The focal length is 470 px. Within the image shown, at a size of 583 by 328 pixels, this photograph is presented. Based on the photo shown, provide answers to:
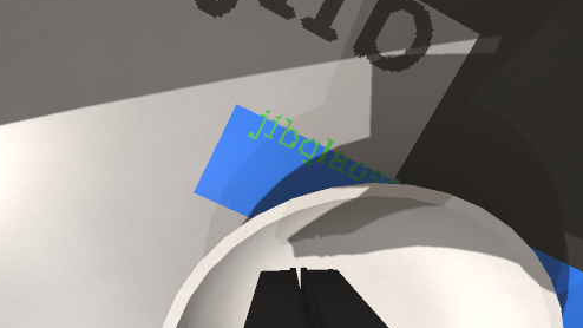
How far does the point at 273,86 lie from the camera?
11.5 centimetres

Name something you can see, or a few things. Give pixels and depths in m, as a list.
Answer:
- bowl (397, 263): 0.128 m

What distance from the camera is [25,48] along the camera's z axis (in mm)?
107

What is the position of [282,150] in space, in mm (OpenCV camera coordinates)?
(-2, -3, 120)

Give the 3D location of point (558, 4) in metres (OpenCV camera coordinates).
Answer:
(0.065, -0.039, 0.117)

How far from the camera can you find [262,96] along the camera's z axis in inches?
4.56

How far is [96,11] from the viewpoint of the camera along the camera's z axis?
106 millimetres

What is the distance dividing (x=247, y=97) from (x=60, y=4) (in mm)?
48

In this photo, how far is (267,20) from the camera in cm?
11.1

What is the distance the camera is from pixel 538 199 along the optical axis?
13.2 centimetres

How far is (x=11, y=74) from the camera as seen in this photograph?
108 mm

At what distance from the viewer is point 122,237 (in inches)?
4.83
